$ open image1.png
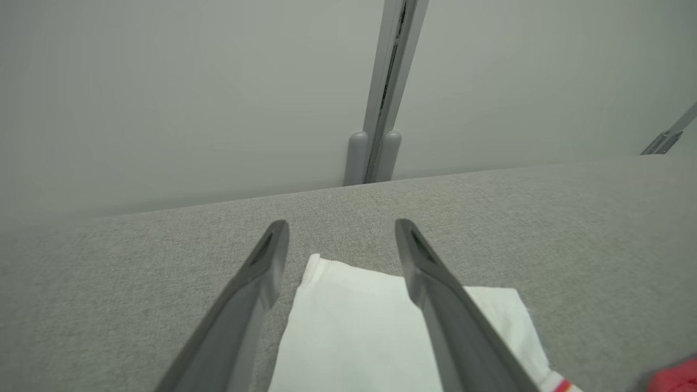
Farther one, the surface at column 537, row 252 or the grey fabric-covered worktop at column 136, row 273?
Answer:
the surface at column 537, row 252
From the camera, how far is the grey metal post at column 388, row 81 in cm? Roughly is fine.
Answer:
48cm
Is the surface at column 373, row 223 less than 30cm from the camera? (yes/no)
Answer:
yes
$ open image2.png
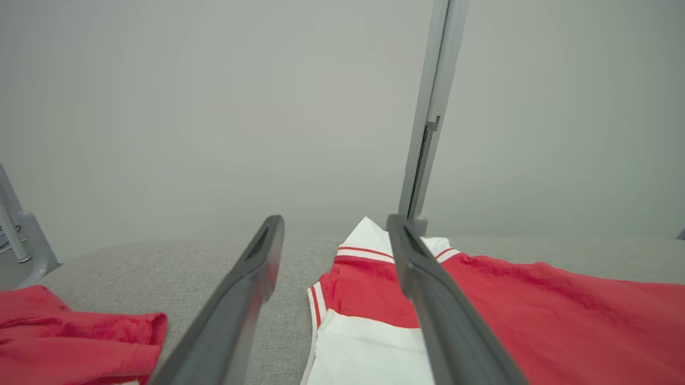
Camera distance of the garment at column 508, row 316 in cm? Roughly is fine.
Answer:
24cm
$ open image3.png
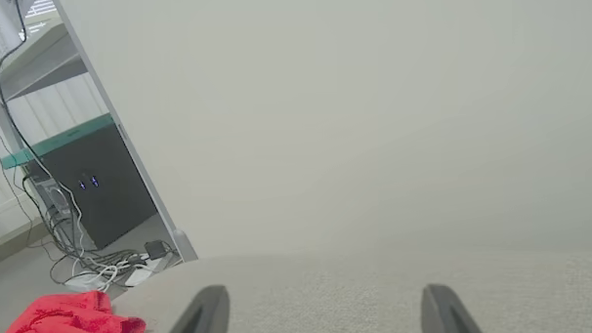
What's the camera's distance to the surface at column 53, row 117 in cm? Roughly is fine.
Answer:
285cm
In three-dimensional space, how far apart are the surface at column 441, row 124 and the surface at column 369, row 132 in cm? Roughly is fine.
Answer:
11cm
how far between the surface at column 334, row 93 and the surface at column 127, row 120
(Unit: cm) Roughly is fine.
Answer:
55cm
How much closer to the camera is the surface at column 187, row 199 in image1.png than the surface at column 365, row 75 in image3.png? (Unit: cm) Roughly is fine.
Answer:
19cm
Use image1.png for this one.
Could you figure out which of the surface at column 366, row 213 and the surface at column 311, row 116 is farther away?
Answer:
the surface at column 311, row 116
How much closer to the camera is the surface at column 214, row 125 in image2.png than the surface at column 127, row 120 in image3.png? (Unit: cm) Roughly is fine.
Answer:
52cm
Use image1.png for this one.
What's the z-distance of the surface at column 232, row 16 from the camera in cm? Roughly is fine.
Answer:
35cm
